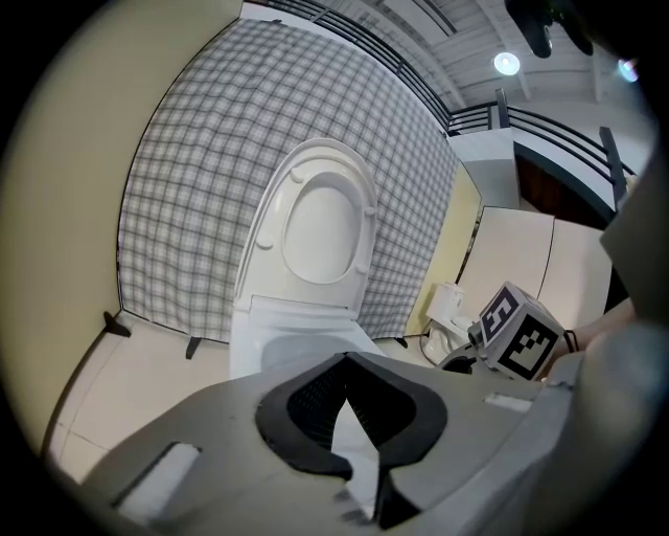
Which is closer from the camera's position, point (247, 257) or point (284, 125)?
point (247, 257)

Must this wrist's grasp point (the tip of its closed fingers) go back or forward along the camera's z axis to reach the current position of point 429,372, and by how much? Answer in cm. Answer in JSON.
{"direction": "back", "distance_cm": 4.7}

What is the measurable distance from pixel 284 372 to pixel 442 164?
1489 mm

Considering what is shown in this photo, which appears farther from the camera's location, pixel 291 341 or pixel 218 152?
pixel 218 152

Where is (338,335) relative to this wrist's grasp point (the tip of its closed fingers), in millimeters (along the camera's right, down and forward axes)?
(-5, 132, 307)

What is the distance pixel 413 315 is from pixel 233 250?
1398 mm

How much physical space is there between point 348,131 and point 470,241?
1.787 m

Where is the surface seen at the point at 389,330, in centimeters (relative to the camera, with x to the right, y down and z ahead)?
(43.0, 50.9, 121.4)

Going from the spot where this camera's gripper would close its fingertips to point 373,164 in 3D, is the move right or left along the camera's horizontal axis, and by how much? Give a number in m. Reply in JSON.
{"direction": "right", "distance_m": 0.176}

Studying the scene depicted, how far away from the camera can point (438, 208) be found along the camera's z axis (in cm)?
105.3

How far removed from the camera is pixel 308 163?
0.375 m

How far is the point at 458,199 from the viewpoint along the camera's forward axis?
3.769ft

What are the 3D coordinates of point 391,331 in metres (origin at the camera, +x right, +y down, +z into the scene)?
(0.454, 0.525, 1.228)

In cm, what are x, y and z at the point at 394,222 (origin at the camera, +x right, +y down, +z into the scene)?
(33.8, -27.0, 87.7)

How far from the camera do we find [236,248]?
570 mm

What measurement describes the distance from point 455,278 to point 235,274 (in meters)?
1.903

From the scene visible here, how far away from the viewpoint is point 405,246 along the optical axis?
0.984m

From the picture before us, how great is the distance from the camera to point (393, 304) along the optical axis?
1.122 metres

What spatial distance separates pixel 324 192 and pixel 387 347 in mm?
1231

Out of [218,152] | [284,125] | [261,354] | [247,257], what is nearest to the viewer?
[261,354]

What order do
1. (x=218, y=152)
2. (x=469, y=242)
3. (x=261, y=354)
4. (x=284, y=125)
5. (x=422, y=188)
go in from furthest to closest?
(x=469, y=242) > (x=422, y=188) > (x=284, y=125) > (x=218, y=152) > (x=261, y=354)

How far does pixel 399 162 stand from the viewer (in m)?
0.770

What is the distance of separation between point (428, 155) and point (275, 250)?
1.172 m

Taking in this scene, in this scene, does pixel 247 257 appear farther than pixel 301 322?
No

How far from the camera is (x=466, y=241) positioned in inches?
54.59

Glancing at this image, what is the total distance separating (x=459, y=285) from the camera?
1.527m

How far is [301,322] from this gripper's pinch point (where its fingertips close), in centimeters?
31.0
